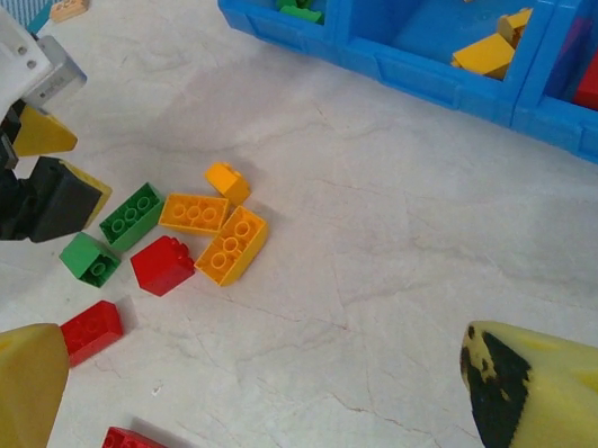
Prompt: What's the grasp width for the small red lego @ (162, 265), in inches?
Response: 1.9 in.

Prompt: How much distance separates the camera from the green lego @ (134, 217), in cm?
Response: 41.6 cm.

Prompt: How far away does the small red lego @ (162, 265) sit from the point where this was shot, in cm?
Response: 36.8 cm.

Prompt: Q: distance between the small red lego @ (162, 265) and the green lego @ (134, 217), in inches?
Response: 2.7 in.

